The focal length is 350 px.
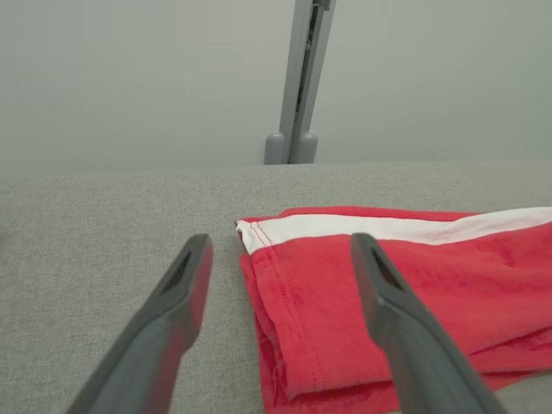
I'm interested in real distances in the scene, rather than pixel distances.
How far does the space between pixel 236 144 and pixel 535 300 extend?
584 millimetres

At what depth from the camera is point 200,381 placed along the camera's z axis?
0.194 meters

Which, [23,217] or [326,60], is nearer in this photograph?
[23,217]

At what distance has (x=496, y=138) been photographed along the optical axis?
854 millimetres

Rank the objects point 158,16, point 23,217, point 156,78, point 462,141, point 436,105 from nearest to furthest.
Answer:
point 23,217 < point 158,16 < point 156,78 < point 436,105 < point 462,141

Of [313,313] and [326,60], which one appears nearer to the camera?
[313,313]

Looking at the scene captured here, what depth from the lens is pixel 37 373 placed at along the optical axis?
18.9cm

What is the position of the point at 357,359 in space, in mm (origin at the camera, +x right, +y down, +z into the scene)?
(41, 77, 171)

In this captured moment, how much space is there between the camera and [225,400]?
187mm

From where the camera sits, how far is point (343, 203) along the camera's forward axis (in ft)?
1.132

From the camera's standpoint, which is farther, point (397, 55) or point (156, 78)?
point (397, 55)

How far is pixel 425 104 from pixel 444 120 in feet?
0.253

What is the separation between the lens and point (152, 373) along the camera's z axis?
0.065 meters

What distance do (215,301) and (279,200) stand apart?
132mm

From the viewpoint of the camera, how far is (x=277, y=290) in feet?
0.667

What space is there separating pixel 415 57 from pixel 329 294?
0.630m

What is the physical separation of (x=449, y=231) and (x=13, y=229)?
0.343 meters

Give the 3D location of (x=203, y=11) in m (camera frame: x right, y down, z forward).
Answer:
(-0.111, -0.303, 0.549)

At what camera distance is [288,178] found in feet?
1.258

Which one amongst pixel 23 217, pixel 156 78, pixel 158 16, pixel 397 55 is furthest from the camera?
pixel 397 55

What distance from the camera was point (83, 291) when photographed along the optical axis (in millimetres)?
234

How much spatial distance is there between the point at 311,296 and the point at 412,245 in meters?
0.093

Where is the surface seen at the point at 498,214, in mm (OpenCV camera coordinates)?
(184, 6, 278)
